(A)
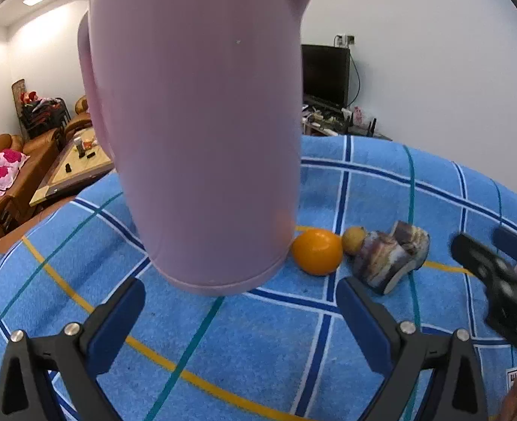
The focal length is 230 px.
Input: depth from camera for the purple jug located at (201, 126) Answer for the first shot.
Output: About 9.1 cm.
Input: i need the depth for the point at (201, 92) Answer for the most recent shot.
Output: About 8.2 cm.
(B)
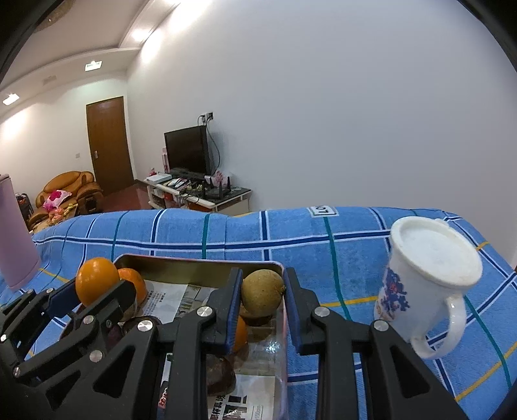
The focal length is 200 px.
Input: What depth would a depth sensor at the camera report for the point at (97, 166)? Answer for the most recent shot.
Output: About 294.5 cm.
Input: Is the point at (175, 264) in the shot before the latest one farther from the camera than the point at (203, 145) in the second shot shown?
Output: No.
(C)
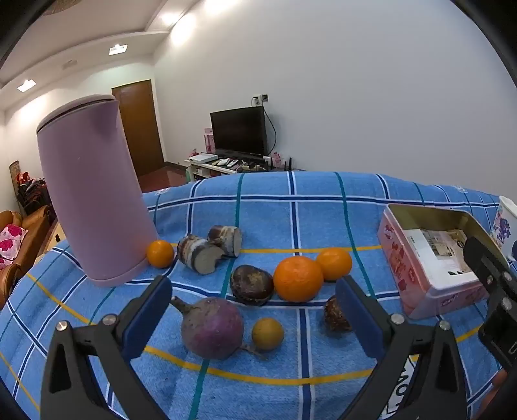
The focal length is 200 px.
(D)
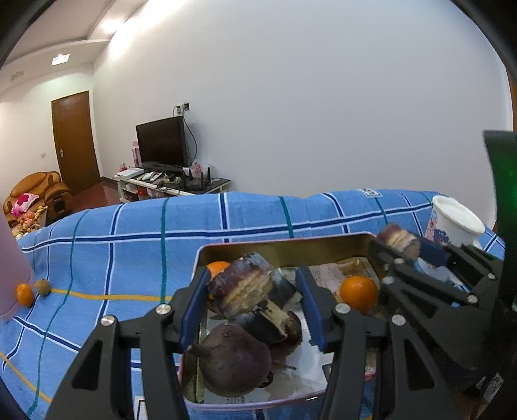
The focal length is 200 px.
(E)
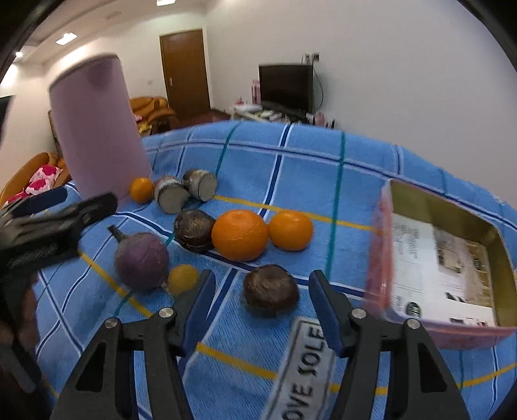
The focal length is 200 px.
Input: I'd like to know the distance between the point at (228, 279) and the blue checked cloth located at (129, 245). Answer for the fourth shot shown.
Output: About 18.8 cm.
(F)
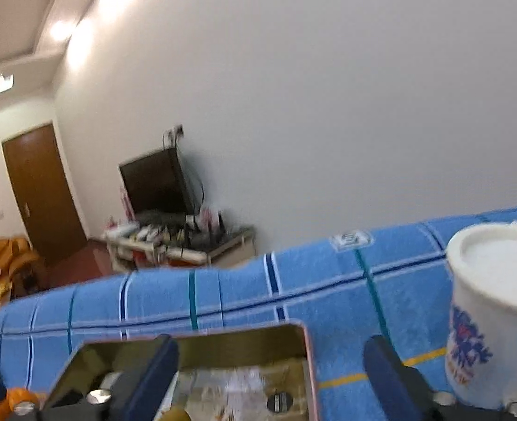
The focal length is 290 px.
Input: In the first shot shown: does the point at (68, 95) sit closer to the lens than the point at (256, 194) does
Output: No.
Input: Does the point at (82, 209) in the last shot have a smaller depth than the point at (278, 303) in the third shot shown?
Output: No.
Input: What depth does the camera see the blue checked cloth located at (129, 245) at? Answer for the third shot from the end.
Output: About 21.4 cm.
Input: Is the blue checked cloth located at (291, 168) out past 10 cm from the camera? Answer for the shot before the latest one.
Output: Yes.
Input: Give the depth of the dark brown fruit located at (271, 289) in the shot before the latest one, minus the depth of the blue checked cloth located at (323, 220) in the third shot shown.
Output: -14.0 cm.
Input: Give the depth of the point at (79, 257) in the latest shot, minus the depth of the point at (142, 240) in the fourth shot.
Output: 327.2 cm.
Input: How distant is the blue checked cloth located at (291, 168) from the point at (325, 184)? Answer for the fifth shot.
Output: About 4.6 cm.
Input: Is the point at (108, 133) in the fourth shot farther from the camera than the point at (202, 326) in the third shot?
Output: Yes.
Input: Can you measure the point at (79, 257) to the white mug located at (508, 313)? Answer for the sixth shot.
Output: About 436.4 cm.
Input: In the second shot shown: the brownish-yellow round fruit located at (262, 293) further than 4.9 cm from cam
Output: Yes.
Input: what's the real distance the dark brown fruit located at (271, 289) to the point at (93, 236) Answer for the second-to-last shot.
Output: About 24.4 cm.
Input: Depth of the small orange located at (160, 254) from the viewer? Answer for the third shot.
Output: About 21.8 cm.
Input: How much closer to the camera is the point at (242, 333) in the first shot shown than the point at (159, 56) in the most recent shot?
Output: 149.4 cm.
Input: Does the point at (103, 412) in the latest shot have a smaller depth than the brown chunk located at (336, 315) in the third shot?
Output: Yes.
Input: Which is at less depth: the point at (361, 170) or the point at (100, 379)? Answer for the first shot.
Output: The point at (100, 379).
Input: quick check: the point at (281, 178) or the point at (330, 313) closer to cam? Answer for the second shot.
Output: The point at (330, 313).
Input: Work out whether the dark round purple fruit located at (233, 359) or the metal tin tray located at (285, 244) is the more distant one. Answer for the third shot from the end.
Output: The metal tin tray.
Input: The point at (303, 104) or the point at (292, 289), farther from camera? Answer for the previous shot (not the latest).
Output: The point at (303, 104).
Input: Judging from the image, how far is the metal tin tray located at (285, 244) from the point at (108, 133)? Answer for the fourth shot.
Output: About 359.3 cm.
